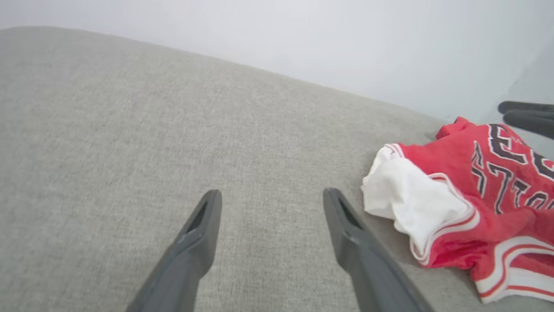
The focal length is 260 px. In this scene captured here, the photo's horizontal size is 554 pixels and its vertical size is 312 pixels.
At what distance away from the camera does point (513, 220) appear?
21.8cm

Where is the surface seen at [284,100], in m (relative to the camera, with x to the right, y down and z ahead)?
(0.010, -0.070, 0.323)

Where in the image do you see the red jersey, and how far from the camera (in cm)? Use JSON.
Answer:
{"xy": [508, 222], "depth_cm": 21.5}

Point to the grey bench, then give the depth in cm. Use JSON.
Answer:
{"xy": [98, 134], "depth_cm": 20.0}

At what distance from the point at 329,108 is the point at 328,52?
0.868ft

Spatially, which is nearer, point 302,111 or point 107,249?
point 107,249

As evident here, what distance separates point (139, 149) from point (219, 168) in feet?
0.210

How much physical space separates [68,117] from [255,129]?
159mm

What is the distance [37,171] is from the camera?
0.163m

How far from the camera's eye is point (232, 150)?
22.5cm

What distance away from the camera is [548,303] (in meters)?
0.205

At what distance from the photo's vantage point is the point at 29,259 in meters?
0.128

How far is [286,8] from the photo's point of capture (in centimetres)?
48.3

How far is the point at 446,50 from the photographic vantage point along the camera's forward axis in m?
0.572

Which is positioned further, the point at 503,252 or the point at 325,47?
the point at 325,47

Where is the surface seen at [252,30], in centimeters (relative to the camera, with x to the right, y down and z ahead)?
(-4.8, -24.6, 50.1)

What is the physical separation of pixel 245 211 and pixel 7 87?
247mm

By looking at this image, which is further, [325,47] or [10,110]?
[325,47]

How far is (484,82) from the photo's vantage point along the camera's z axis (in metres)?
0.639
